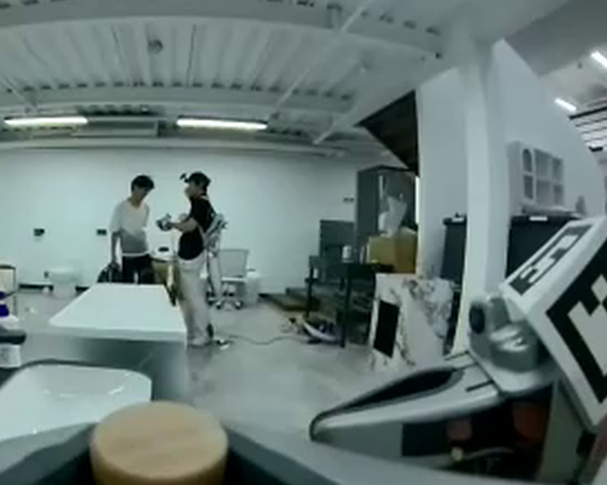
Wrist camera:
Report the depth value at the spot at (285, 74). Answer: I'd say 365.3 cm.
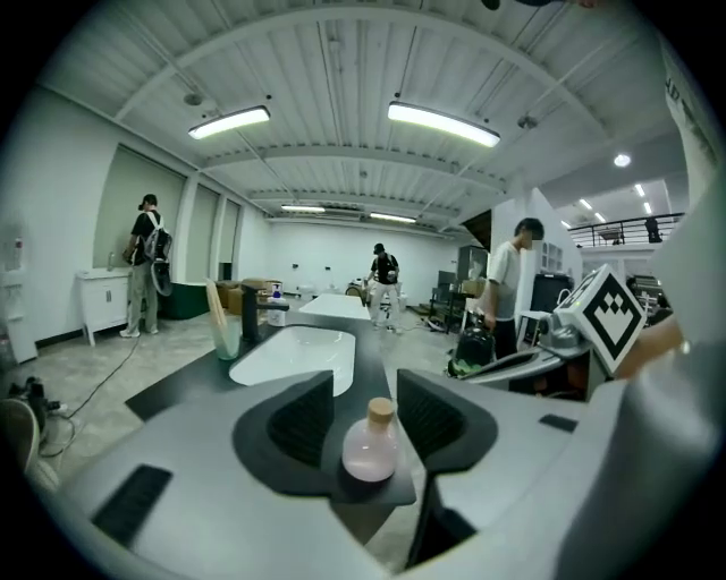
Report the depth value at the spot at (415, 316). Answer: I'd say 429.4 cm.
